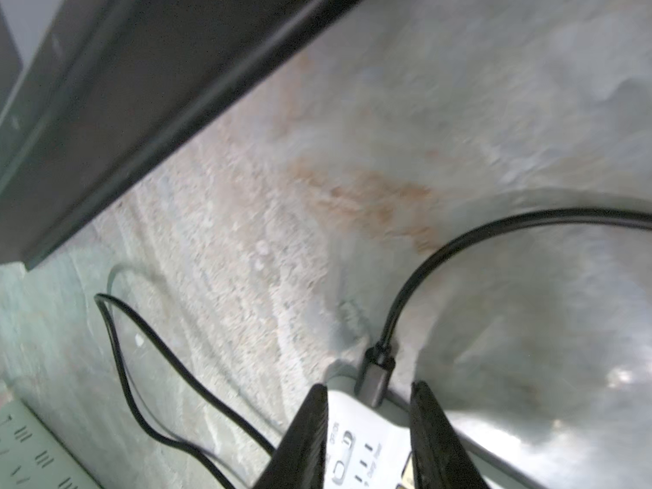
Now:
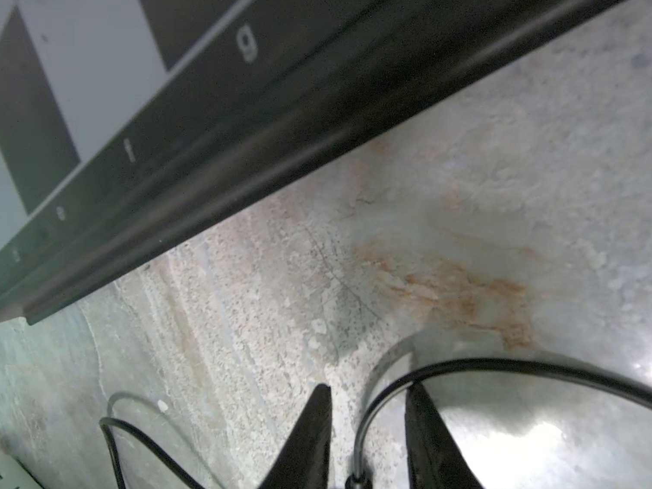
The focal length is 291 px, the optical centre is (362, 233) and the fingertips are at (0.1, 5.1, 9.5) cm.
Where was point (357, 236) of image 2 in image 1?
[290, 154]
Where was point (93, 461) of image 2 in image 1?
[86, 399]
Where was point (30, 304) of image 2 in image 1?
[26, 247]
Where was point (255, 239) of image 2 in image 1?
[206, 167]
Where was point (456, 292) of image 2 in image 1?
[374, 201]
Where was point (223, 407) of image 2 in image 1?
[188, 336]
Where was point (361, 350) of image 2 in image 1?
[298, 267]
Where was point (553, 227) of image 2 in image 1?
[453, 127]
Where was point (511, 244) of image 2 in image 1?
[418, 148]
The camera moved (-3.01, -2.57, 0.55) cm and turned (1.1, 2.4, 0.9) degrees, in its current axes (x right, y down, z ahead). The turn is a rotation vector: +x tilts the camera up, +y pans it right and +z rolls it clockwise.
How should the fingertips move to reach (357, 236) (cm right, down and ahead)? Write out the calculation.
Match in image 1: (290, 154)
Lens distortion: small
With the camera's turn undone = (290, 154) rotated by (-1.1, -2.4, -0.9) degrees = (276, 160)
Parallax in x = 276 - 357 = -81 px
Pixels from centre = 276 - 362 = -86 px
Depth = (focal length * move right - pixels from centre * move ahead) / parallax = (291 * (-3.01) - (-86) * 0.55) / (-81) = (-875.91 - (-47.3)) / (-81) = -828.61 / (-81) = 10.2 cm
Right of the camera = (x - centre x) * depth / focal length = (357 - 362) * 10.2 / 291 = -0.2 cm
Down from the camera = (y - centre y) * depth / focal length = (236 - 233) * 10.2 / 291 = 0.1 cm
From the fingertips = (right, down, depth) - fingertips = (-0.2, 0.1, 10.2) - (0.1, 5.1, 9.5) = (-0.3, -5.0, 0.7) cm
Between the fingers? no
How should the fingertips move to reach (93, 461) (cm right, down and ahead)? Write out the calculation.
Match in image 1: (86, 399)
Lens distortion: small, but non-square pixels can throw off triangulation
Estimated depth: about 21.6 cm
Right of the camera: about -20.1 cm
Down from the camera: about 15.8 cm
From the fingertips = (right, down, depth) - fingertips = (-20.1, 15.8, 21.6) - (0.1, 5.1, 9.5) = (-20.2, 10.7, 12.1) cm
Between the fingers? no
